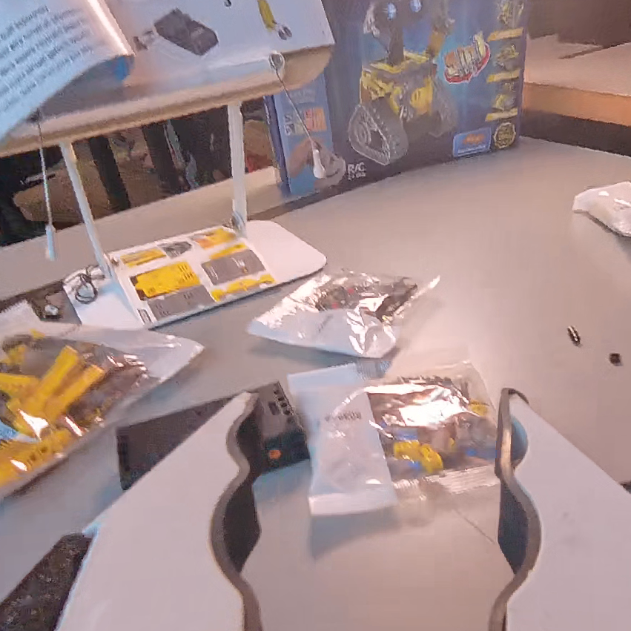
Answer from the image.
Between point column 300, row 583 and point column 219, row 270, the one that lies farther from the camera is point column 219, row 270.
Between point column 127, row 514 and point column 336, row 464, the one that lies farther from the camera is point column 336, row 464.
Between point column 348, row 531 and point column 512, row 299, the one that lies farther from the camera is point column 512, row 299.
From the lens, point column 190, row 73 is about fifty-two centimetres away.
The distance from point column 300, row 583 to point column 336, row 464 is seven centimetres.
